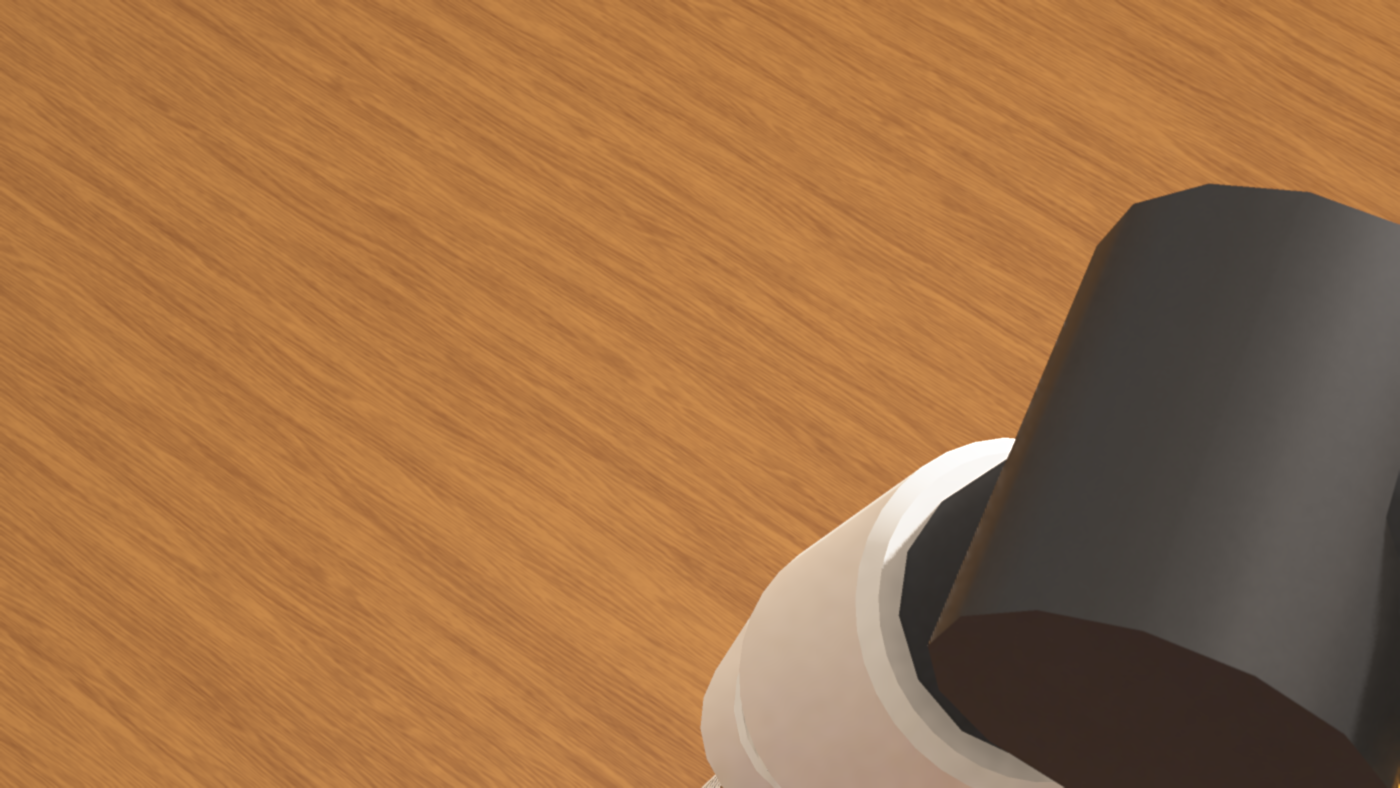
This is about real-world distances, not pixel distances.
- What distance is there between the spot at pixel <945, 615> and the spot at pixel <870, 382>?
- 1.48 m.
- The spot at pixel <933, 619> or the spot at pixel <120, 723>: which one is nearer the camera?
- The spot at pixel <933, 619>.
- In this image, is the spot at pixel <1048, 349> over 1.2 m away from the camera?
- Yes.
